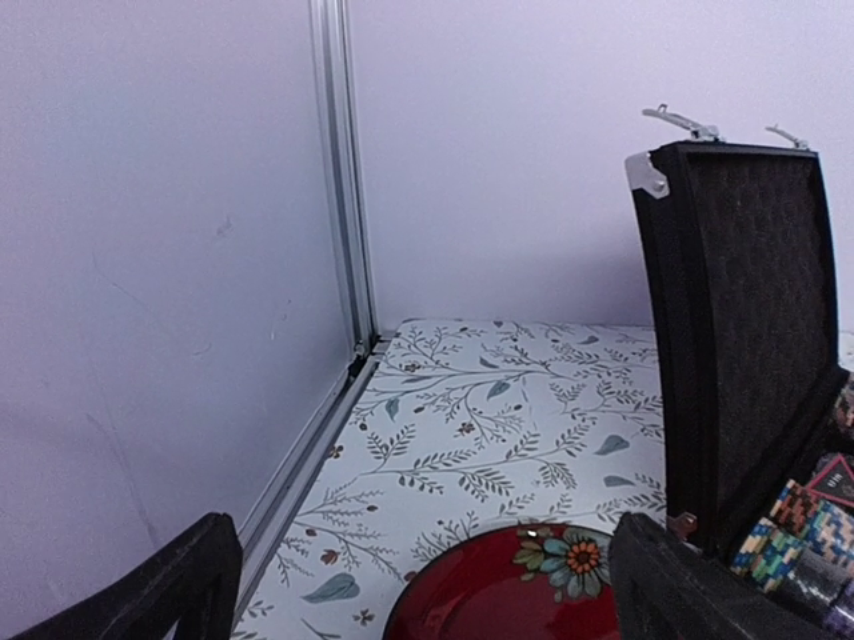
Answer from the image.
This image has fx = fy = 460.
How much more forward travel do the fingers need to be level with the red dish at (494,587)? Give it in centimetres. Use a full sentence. The red dish at (494,587) lies ahead of the gripper tips, along the gripper axis, by 6.9 centimetres.
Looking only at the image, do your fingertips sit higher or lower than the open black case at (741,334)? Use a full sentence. The fingertips are lower in the image.
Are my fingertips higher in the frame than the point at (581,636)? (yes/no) Yes.
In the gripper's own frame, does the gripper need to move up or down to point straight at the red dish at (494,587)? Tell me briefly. You'd move down.
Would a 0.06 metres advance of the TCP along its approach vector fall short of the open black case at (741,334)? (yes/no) Yes.
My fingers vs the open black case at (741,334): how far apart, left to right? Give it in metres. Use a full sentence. The lateral move that lines the hand up with the open black case at (741,334) is 0.175 metres right.
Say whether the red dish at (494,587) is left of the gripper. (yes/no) No.
